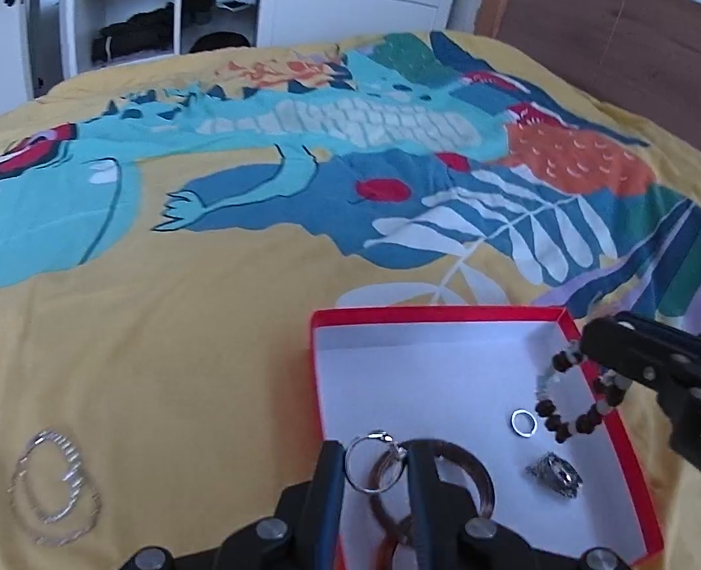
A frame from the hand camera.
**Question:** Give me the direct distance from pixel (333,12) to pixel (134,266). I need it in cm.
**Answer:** Roughly 131.7 centimetres.

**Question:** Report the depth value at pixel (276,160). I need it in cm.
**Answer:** Roughly 46.5 centimetres from the viewpoint.

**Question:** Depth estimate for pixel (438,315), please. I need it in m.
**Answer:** It's roughly 0.276 metres from the lens.

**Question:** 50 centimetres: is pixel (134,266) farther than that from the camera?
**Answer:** no

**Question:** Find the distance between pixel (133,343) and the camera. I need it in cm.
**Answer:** Looks like 26.3 centimetres.

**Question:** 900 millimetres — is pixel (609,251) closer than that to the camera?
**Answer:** yes

